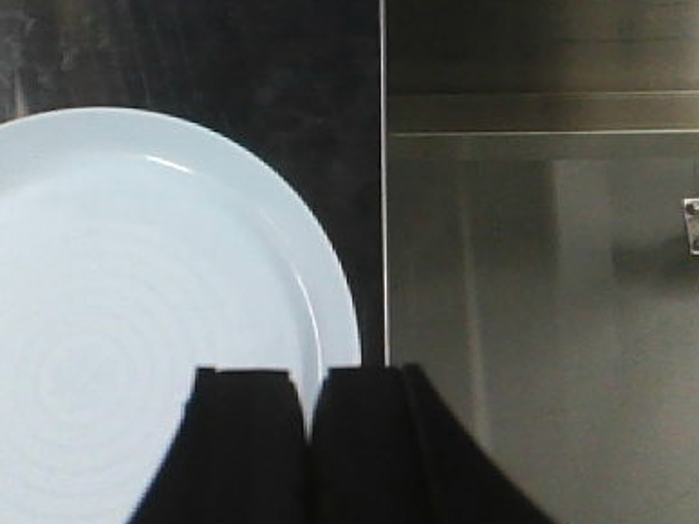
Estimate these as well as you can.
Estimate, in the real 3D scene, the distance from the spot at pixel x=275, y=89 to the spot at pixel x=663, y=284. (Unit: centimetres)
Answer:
Roughly 89.5 cm.
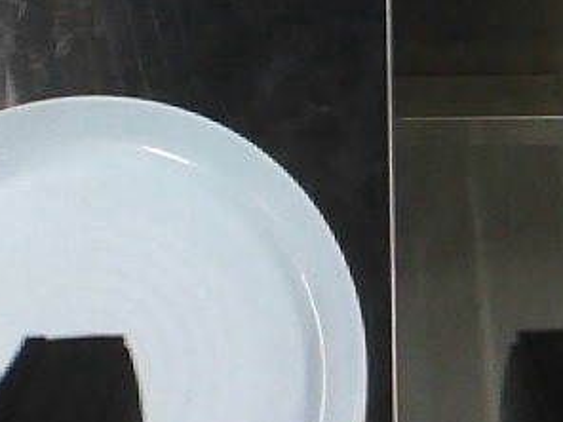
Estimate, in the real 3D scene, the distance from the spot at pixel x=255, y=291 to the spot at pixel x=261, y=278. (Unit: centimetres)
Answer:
Roughly 0.5 cm.
